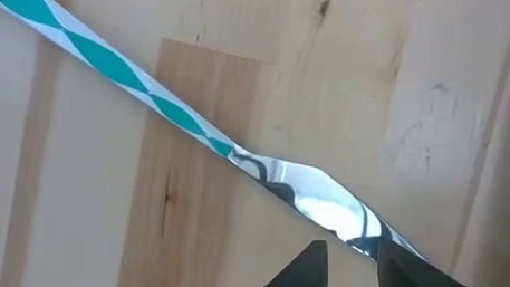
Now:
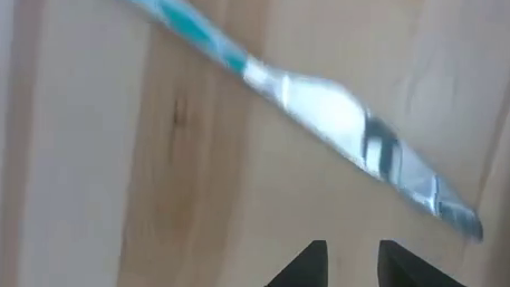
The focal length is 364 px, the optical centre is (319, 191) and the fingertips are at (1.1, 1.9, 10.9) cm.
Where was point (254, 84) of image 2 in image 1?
[238, 166]
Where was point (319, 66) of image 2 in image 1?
[299, 151]
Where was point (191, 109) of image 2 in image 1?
[181, 188]
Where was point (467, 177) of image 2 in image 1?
[441, 246]
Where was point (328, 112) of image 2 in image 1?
[306, 189]
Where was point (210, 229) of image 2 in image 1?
out of view
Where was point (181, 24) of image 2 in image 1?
[173, 113]
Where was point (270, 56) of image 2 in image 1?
[254, 142]
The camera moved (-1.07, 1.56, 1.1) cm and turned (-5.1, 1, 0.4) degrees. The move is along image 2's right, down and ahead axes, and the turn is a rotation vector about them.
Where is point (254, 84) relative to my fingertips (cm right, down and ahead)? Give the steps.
In image 1: (238, 166)
Lens distortion: small
With the camera's turn undone = (238, 166) rotated by (5.1, -1, -0.4) degrees = (230, 134)
Disparity in y = 134 - 84 = 50 px
Pixels from centre = 134 - 191 = -57 px
Depth = (focal length * move down - pixels from centre * move ahead) / disparity = (364 * 1.56 - (-57) * 1.1) / 50 = (567.84 - (-62.7)) / 50 = 630.54 / 50 = 12.6 cm
Right of the camera = (x - centre x) * depth / focal length = (254 - 319) * 12.6 / 364 = -2.2 cm
Down from the camera = (y - centre y) * depth / focal length = (84 - 191) * 12.6 / 364 = -3.7 cm
Offset = (right, down, depth) - fingertips = (-2.2, -3.7, 12.6) - (1.1, 1.9, 10.9) = (-3.3, -5.6, 1.7) cm
Between the fingers? no
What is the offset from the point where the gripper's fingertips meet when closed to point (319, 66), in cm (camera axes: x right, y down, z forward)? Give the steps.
In image 1: (299, 151)
Lens distortion: small
With the camera's turn undone = (299, 151) rotated by (5.1, -1, -0.4) degrees = (292, 118)
Disparity in y = 118 - 66 = 52 px
Pixels from centre = 118 - 191 = -73 px
Depth = (focal length * move down - pixels from centre * move ahead) / disparity = (364 * 1.56 - (-73) * 1.1) / 52 = (567.84 - (-80.3)) / 52 = 648.14 / 52 = 12.5 cm
Right of the camera = (x - centre x) * depth / focal length = (319 - 319) * 12.5 / 364 = 0.0 cm
Down from the camera = (y - centre y) * depth / focal length = (66 - 191) * 12.5 / 364 = -4.3 cm
Offset = (right, down, depth) - fingertips = (0.0, -4.3, 12.5) - (1.1, 1.9, 10.9) = (-1.1, -6.2, 1.6) cm
Between the fingers? no
